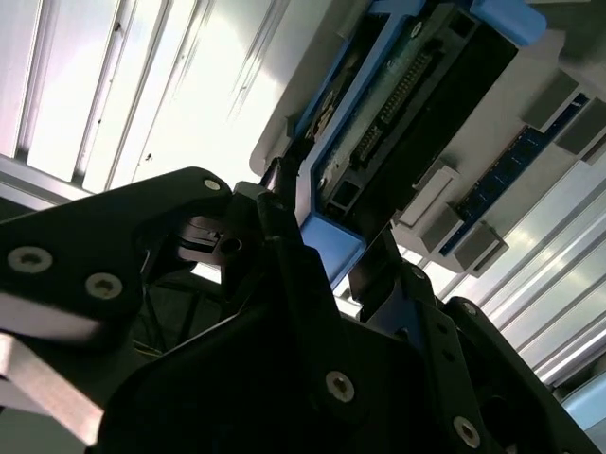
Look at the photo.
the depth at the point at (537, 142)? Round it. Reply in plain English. Maybe 24 centimetres.
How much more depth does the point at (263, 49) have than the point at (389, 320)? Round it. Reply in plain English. 13 centimetres.
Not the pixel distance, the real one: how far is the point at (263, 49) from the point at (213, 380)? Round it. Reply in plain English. Somewhere around 22 centimetres.
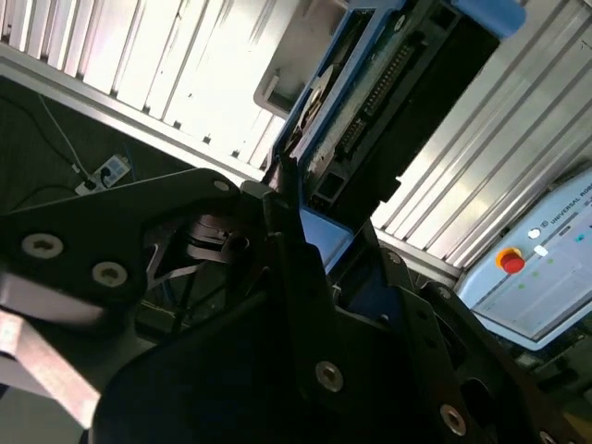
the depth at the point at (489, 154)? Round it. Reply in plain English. Maybe 48 centimetres.
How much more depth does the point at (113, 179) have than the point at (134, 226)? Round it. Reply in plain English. 129 centimetres.
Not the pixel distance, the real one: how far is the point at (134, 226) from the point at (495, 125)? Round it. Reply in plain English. Somewhere around 50 centimetres.
